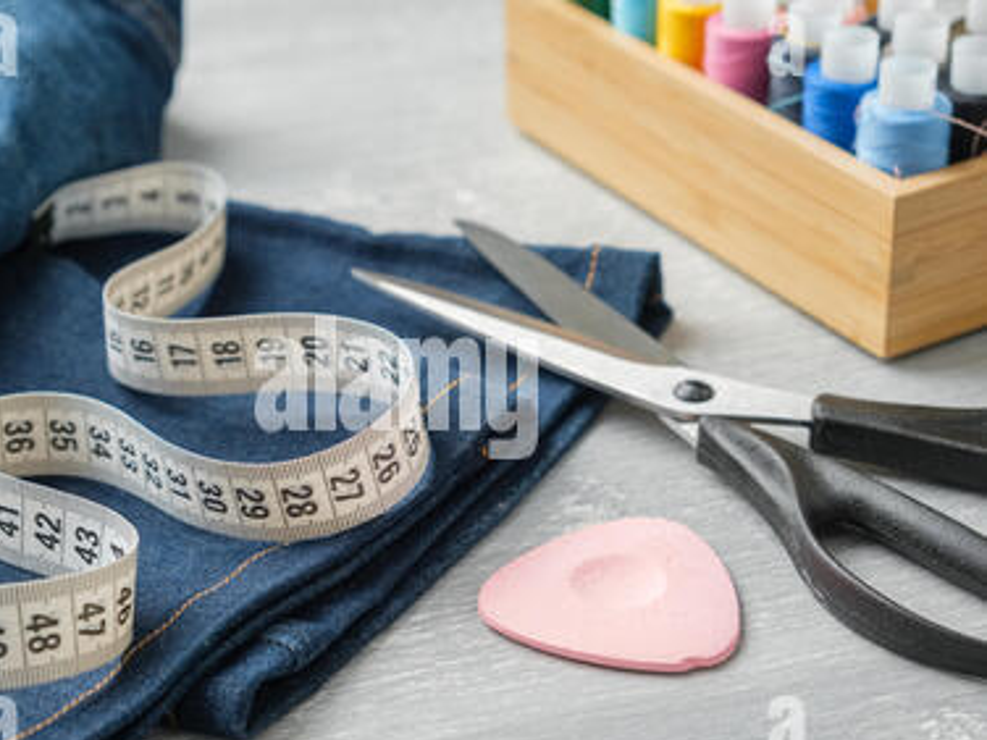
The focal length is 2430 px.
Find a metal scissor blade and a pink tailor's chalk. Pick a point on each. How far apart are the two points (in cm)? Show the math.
Metal scissor blade: at (599, 363), depth ~ 58.9 cm
Pink tailor's chalk: at (620, 599), depth ~ 53.7 cm
Gap in the image plane ~ 5.3 cm
Depth gap = 58.9 - 53.7 = 5.2 cm
Straight-line distance = sqrt(gap in the image plane**2 + depth gap**2) = sqrt(5.3**2 + 5.2**2) = 7.4 cm
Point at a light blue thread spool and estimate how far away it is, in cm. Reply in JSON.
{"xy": [904, 119], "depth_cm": 59.2}
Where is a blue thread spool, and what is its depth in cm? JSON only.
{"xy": [841, 82], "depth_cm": 61.4}
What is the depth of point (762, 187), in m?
0.632
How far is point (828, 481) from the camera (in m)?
0.539
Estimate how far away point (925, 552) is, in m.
0.526
